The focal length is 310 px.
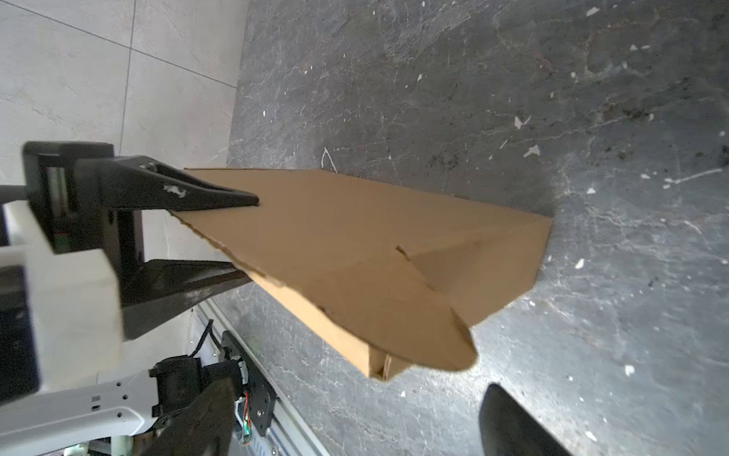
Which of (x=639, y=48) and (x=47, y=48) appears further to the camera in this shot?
(x=47, y=48)

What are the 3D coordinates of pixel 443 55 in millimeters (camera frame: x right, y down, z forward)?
(73, -151, 288)

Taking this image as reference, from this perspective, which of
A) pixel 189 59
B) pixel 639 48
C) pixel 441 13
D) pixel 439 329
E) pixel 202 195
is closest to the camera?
pixel 439 329

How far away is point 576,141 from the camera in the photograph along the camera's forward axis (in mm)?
213

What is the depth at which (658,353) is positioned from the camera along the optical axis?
18.2 centimetres

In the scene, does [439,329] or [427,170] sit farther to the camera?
[427,170]

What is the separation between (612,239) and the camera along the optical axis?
19.8 cm

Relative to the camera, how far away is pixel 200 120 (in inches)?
26.70

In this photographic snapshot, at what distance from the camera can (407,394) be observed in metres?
0.302

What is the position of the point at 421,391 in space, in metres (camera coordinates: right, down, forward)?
(0.052, 0.140, 0.290)

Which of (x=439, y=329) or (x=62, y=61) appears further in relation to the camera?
(x=62, y=61)

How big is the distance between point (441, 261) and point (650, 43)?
191 millimetres

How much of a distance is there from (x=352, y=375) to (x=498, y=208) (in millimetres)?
237

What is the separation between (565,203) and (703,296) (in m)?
0.079

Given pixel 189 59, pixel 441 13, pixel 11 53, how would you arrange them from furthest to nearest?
pixel 189 59, pixel 11 53, pixel 441 13

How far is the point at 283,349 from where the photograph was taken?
45.9cm

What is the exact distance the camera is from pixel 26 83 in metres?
0.493

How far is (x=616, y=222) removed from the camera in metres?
0.197

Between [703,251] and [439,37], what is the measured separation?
0.244 m

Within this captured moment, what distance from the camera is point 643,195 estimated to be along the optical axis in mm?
189

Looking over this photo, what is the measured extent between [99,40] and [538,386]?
80.0 cm

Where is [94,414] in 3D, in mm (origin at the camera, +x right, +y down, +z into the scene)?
(-319, 206, 361)
